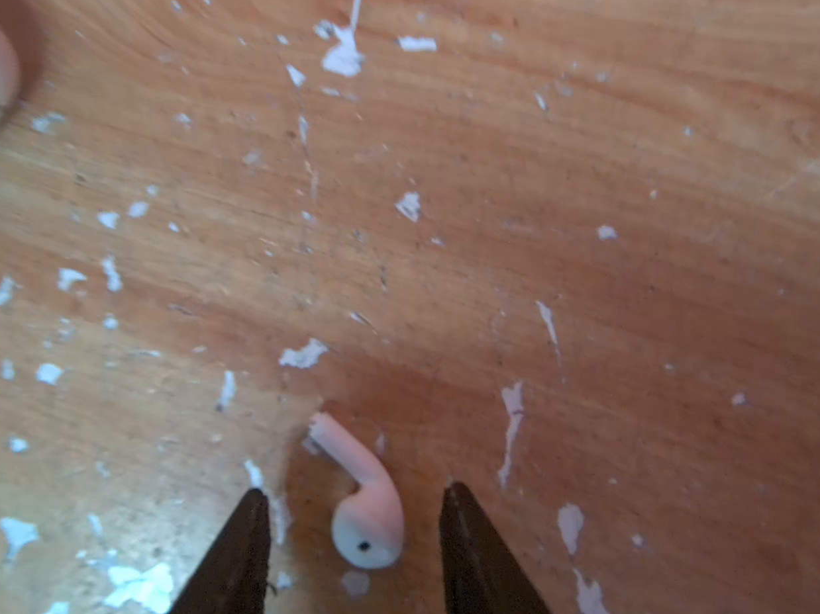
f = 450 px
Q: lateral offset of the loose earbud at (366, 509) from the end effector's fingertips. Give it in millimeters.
right by 3 millimeters

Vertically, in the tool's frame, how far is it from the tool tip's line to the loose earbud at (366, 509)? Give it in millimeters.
down by 6 millimeters

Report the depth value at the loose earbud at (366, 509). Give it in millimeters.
~101 millimeters

